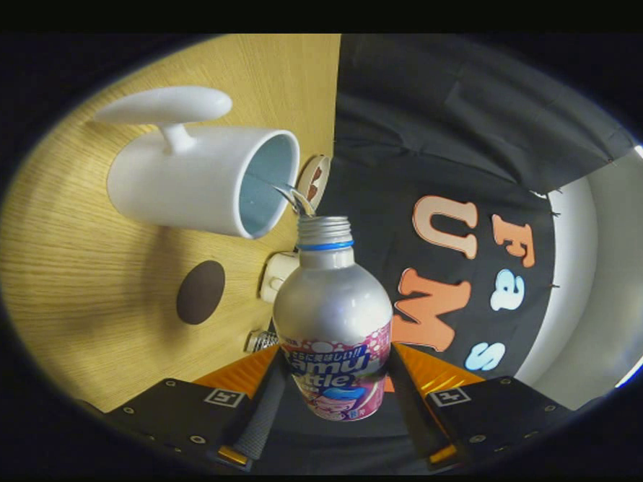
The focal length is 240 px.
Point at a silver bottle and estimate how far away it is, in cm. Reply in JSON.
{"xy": [333, 312], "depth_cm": 10.3}
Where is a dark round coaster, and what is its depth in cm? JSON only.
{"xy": [200, 291], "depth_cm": 26.0}
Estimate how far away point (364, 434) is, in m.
0.755
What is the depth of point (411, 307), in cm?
79.6
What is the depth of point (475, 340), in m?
0.778
